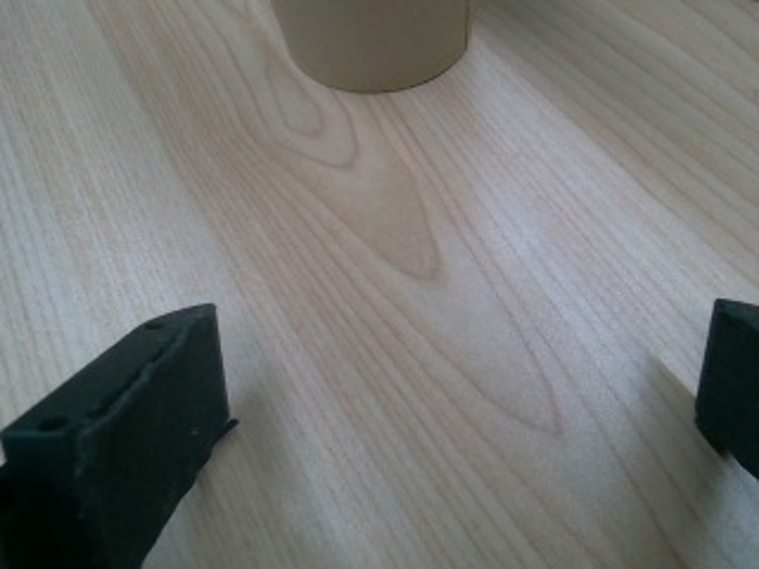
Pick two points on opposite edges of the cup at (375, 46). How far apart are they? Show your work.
True span ≈ 4.7 cm
Edges: (288, 46), (466, 46)
Apparent span = 466 − 288 = 178 px
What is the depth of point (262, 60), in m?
0.14
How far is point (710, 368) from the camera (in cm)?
8.2
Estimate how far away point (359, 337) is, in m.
0.10
